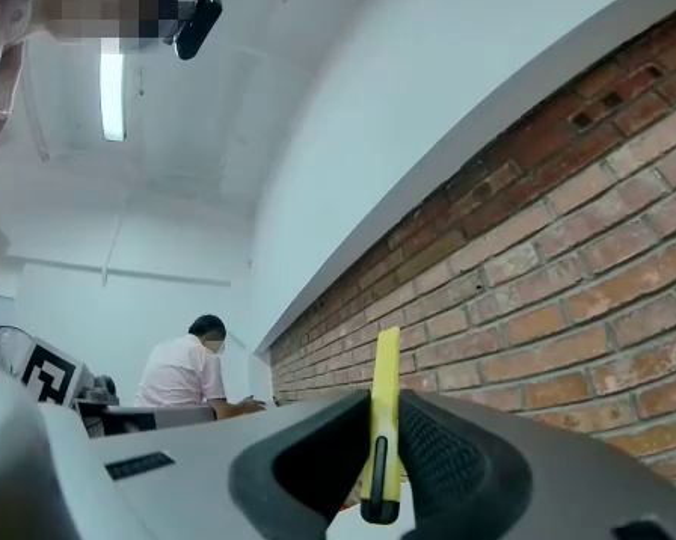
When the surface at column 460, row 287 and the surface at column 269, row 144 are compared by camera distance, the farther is the surface at column 269, row 144.
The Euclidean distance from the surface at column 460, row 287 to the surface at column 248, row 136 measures 224 centimetres.
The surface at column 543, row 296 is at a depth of 27 centimetres.
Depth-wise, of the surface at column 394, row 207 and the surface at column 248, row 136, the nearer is the surface at column 394, row 207.
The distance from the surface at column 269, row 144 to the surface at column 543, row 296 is 235 centimetres.
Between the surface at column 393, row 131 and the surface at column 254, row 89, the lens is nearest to the surface at column 393, row 131.
